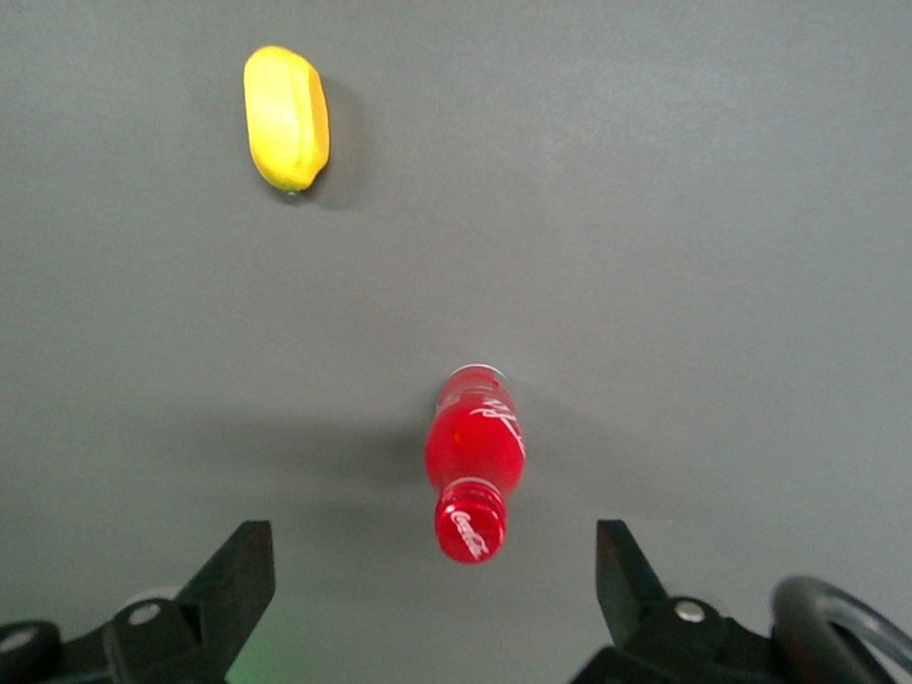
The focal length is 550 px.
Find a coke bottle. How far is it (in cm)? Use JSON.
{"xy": [473, 449], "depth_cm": 25.0}
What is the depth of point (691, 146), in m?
0.355
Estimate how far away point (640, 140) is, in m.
0.355
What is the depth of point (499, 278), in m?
0.372
